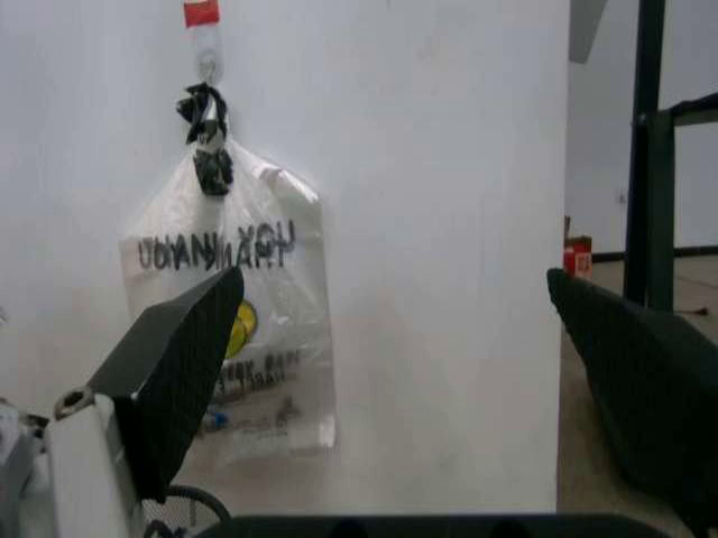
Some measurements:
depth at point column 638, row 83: 34.5 inches
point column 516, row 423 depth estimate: 22.4 inches
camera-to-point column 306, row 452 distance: 22.7 inches
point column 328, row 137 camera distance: 20.8 inches
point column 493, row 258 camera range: 21.3 inches
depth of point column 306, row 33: 20.2 inches
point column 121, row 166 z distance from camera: 21.5 inches
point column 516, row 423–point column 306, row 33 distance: 21.4 inches
